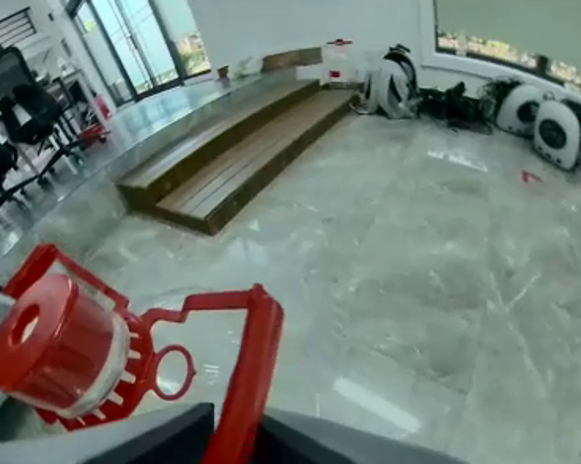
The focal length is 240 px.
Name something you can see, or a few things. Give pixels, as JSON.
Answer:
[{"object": "cap", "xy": [52, 337]}]

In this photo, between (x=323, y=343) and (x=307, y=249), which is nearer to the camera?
(x=323, y=343)

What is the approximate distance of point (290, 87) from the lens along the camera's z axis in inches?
72.65

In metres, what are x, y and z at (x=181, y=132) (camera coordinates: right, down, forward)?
(-0.634, -0.642, 1.363)

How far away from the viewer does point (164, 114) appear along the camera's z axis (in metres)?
1.664

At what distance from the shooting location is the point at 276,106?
1.568 meters

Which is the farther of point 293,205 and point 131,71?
point 131,71

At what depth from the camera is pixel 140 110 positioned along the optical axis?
247.5 centimetres

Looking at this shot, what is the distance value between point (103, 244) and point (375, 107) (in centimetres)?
191.9

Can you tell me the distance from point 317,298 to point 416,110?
5.089 ft

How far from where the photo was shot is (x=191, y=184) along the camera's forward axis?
104.1 cm

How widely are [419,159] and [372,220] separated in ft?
1.859

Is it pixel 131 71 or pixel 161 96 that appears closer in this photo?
pixel 161 96

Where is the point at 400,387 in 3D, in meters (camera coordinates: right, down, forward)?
(0.254, 0.314, 0.440)

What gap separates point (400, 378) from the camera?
1.495ft

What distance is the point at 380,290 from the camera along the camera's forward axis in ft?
2.085

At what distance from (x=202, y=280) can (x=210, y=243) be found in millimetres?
183

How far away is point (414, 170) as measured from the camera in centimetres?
108.4
